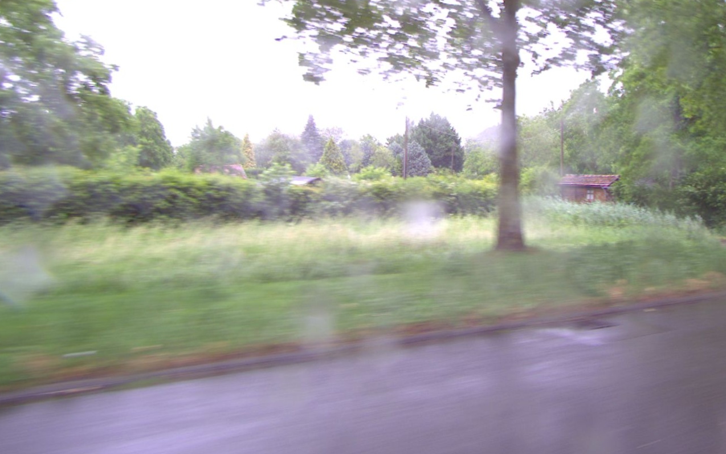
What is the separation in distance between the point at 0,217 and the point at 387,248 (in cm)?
1243

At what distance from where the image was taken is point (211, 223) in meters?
22.7

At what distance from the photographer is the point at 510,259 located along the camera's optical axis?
8.11 meters

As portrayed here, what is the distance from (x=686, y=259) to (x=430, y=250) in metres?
10.1

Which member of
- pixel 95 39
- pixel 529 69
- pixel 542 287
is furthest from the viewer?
pixel 95 39

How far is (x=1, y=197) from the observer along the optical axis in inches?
741

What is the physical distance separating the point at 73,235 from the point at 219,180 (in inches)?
225

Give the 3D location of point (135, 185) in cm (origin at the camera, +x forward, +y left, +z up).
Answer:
(2091, 812, 148)

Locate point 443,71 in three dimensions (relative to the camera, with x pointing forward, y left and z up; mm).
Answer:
(18252, -2679, 4978)

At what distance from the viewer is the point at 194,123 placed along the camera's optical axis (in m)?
48.0

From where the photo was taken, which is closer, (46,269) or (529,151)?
(46,269)

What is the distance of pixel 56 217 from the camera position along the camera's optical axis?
769 inches

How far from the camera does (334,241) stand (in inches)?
748

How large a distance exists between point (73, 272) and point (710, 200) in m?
33.5

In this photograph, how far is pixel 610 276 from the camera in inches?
306

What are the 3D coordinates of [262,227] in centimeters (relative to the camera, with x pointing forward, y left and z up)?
(2117, 366, -1)

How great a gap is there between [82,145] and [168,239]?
9.27 metres

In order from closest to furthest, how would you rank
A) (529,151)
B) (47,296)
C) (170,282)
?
1. (47,296)
2. (170,282)
3. (529,151)

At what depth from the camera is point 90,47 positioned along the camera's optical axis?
25143 millimetres

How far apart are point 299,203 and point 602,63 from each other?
1454cm

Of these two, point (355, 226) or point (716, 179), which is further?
point (716, 179)

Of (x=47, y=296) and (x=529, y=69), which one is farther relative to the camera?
(x=529, y=69)

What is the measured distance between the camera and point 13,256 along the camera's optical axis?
14.9 meters
